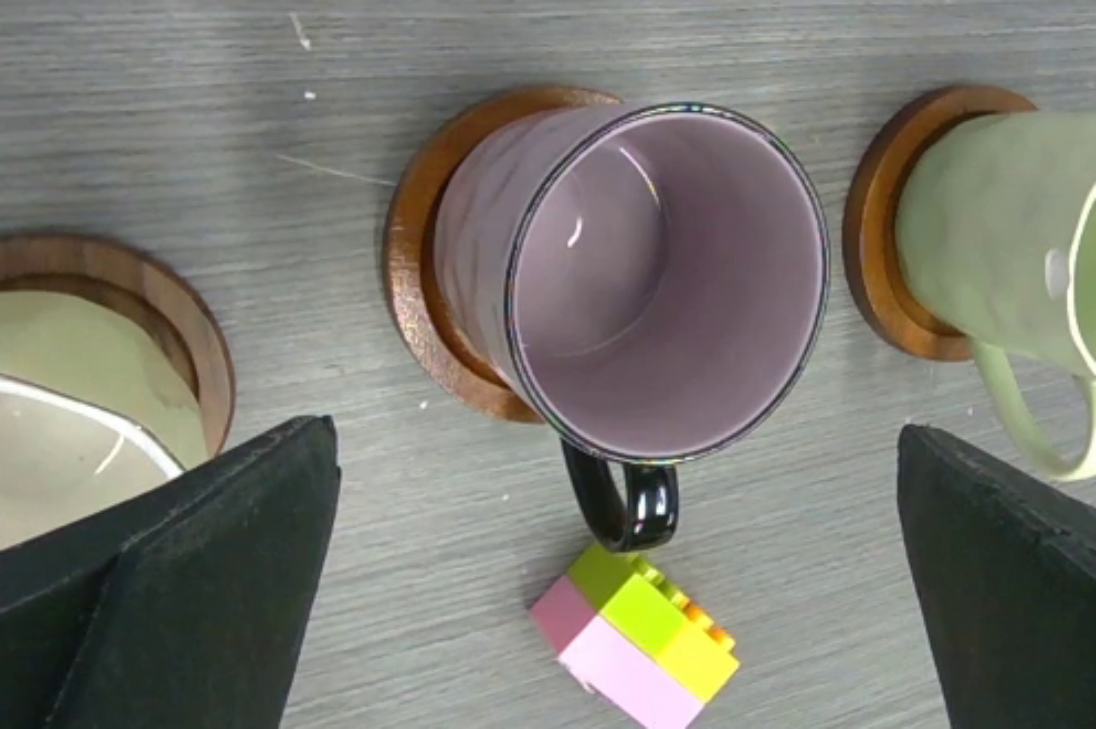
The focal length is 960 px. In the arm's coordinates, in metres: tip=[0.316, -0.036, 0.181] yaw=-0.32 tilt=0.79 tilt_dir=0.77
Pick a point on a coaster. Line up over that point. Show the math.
Coaster: at (425, 182)
Going straight down, the gripper lands at: (401, 290)
Error right in the image ≈ 0.008 m
Error up in the image ≈ 0.033 m
Image right, in the arm's axes = (cos(yaw), sin(yaw)) = (cos(-0.32), sin(-0.32)) = (0.949, -0.315)
Image up, in the arm's axes = (-sin(yaw), cos(yaw)) = (0.315, 0.949)
Move = error right · image right + error up · image up = 0.008 · (0.949, -0.315) + 0.033 · (0.315, 0.949) = (0.018, 0.029) m
New position = tip + move = (0.316, -0.036) + (0.018, 0.029) = (0.334, -0.007) m
Length of the move = √(0.018² + 0.029²) = 0.034 m
Lined up already (within 0.02 m)? 0.034 ≥ 0.02, so no
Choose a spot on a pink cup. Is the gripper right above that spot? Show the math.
Pink cup: at (626, 222)
Going straight down, the gripper lands at: (401, 290)
Error right in the image ≈ 0.073 m
Error up in the image ≈ 0.019 m
Image right, in the arm's axes = (cos(yaw), sin(yaw)) = (cos(-0.32), sin(-0.32)) = (0.949, -0.315)
Image up, in the arm's axes = (-sin(yaw), cos(yaw)) = (0.315, 0.949)
Move = error right · image right + error up · image up = 0.073 · (0.949, -0.315) + 0.019 · (0.315, 0.949) = (0.075, -0.005) m
New position = tip + move = (0.316, -0.036) + (0.075, -0.005) = (0.391, -0.041) m
Length of the move = √(0.075² + (-0.005)²) = 0.075 m
Lined up (within 0.02 m)? 0.075 ≥ 0.02, so no
